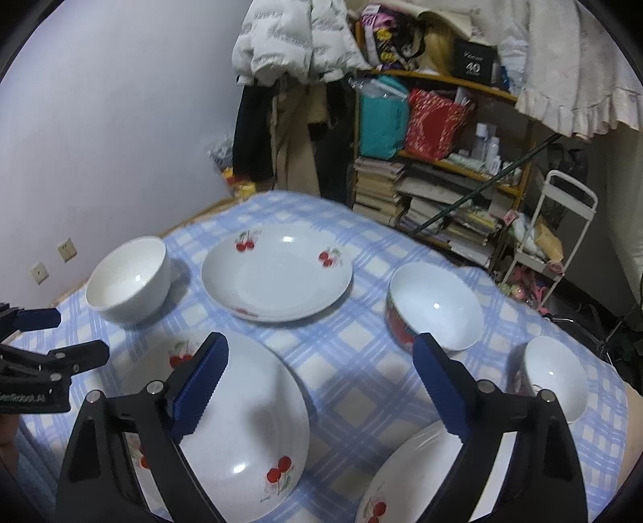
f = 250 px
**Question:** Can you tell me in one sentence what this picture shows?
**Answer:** White bowls and plates, some decorated with cherries, sit on a table with a checked cloth in a cluttered room, with dark gripper jaws in the foreground.

**Question:** Depth to the point near (436,308), please.
**Answer:** The camera is 26.7 centimeters from the point near (436,308).

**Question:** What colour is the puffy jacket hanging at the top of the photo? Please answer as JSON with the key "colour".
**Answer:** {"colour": "white"}

**Question:** 40 centimeters: is the shelf near (442,163) farther than that from the camera?
**Answer:** yep

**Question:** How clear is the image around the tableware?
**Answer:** The tableware is fairly sharp and evenly lit, with a few bright reflections on the plates.

**Question:** Depth estimate for the point at (270,232), please.
**Answer:** Its depth is about 37.0 centimeters.

**Question:** At what distance from the camera does the point at (168,174) appear?
**Answer:** Roughly 93.9 centimeters.

